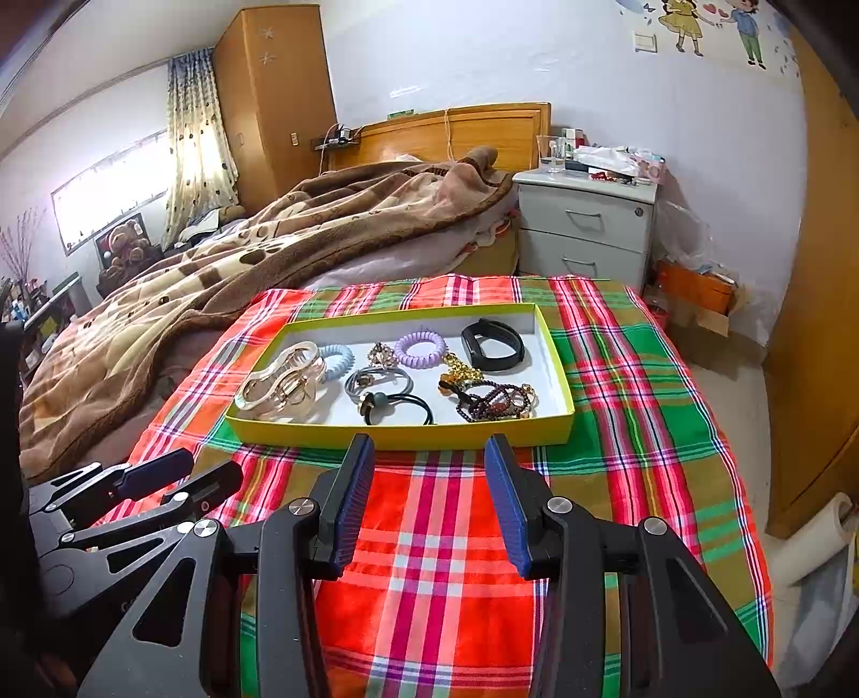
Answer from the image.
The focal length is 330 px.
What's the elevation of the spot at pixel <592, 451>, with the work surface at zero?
It's 0.000 meters up.
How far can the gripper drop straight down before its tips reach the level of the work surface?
I'd estimate 0.090 meters.
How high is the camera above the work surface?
It's 0.200 meters up.
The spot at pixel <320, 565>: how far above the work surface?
Its height is 0.127 meters.
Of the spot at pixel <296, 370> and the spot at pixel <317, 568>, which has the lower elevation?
The spot at pixel <296, 370> is lower.
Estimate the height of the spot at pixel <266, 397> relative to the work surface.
Its height is 0.034 meters.
